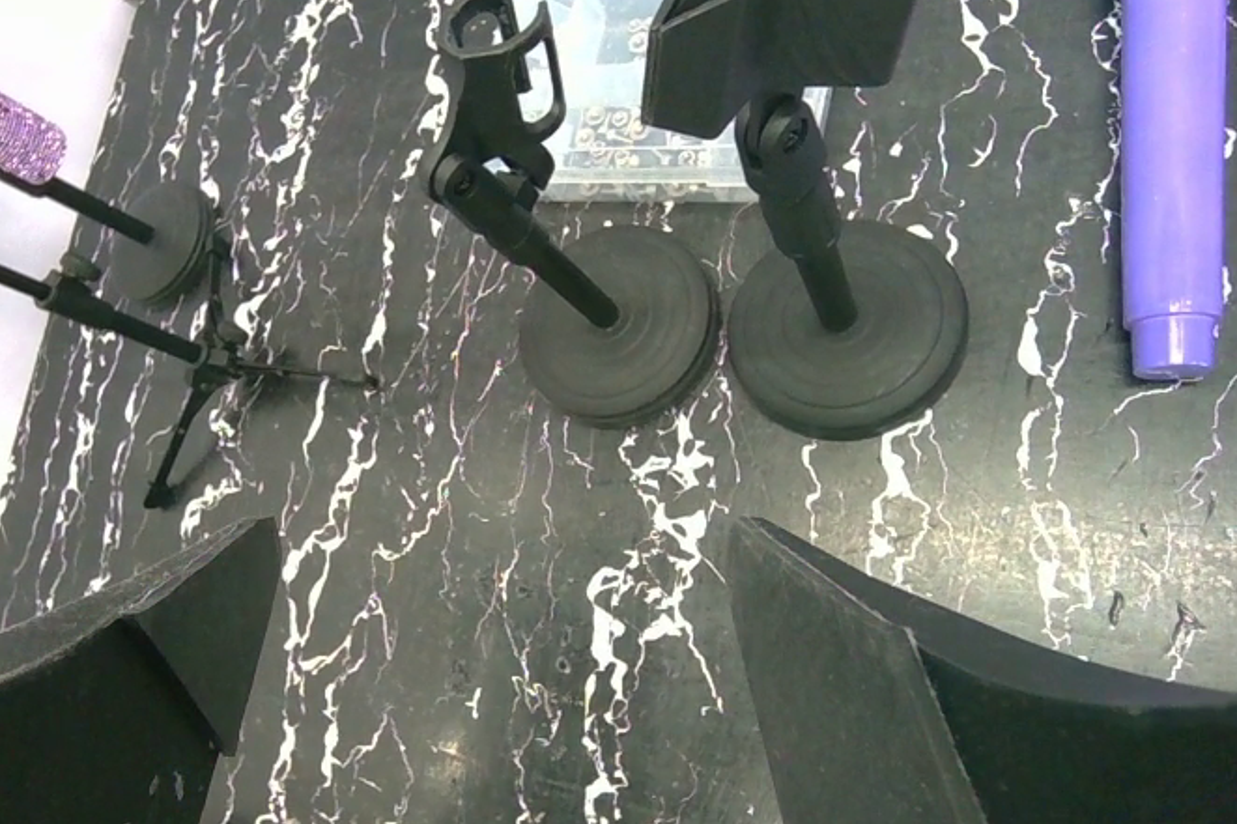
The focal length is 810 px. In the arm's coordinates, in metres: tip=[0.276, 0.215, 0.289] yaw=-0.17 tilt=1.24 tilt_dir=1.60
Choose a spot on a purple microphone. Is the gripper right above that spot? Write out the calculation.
Purple microphone: at (1159, 316)
Where the gripper would land: (787, 626)
Offset right in the image ≈ 0.161 m
Offset up in the image ≈ 0.110 m
Image right, in the arm's axes = (cos(yaw), sin(yaw)) = (cos(-0.17), sin(-0.17)) = (0.986, -0.169)
Image up, in the arm's axes = (-sin(yaw), cos(yaw)) = (0.169, 0.986)
Move = offset right × image right + offset up × image up = 0.161 × (0.986, -0.169) + 0.110 × (0.169, 0.986) = (0.177, 0.081) m
Goal = tip + move = (0.276, 0.215) + (0.177, 0.081) = (0.453, 0.296) m
Distance to move = √(0.177² + 0.081²) = 0.195 m
Lined up (within 0.02 m)? 0.195 ≥ 0.02, so no
